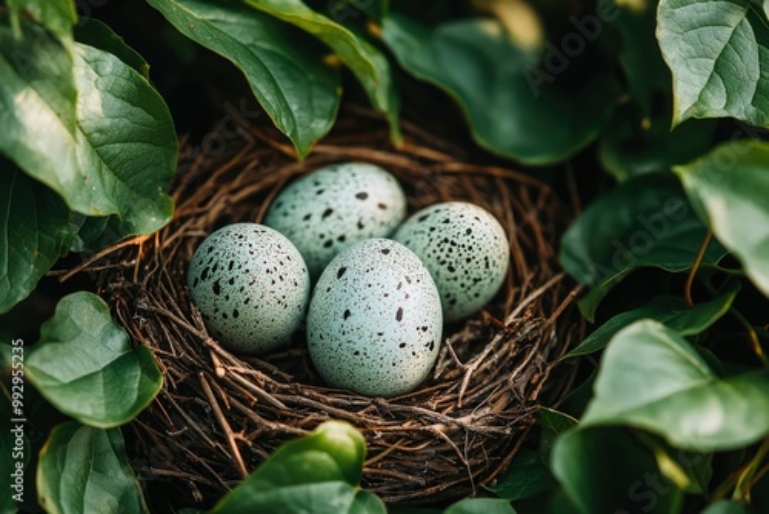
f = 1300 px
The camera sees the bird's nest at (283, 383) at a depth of 24.1 cm.
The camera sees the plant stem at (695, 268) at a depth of 22.8 cm.
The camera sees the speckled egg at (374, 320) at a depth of 24.0 cm.
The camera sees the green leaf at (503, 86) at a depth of 29.2 cm.
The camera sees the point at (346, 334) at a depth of 24.0 cm.
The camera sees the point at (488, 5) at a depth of 29.5 cm.
